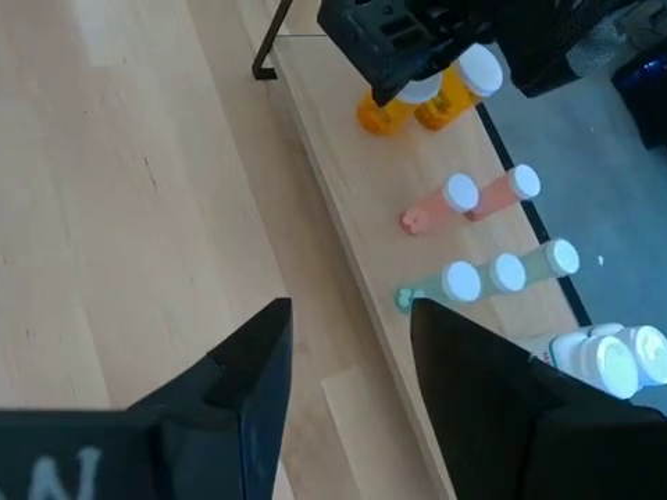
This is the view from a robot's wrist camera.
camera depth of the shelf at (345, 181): 35.5 cm
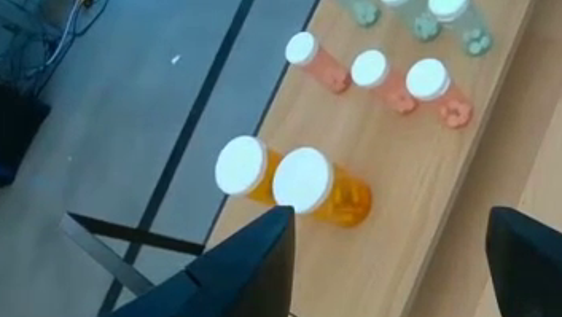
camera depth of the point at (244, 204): 46.1 cm
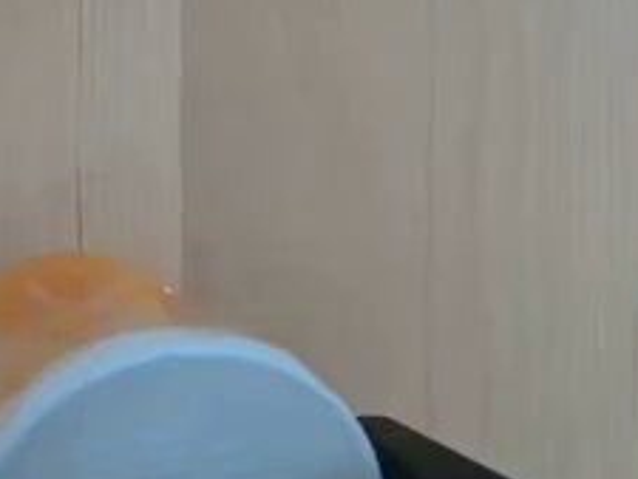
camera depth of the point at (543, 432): 18.8 cm
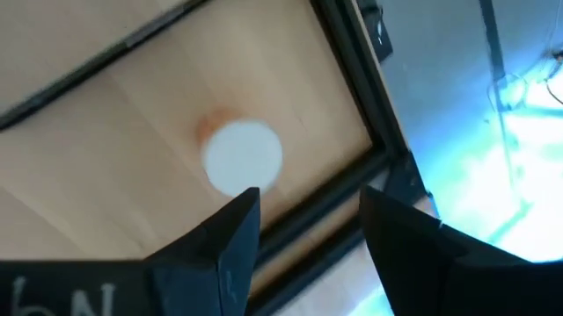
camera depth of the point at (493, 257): 6.0 cm
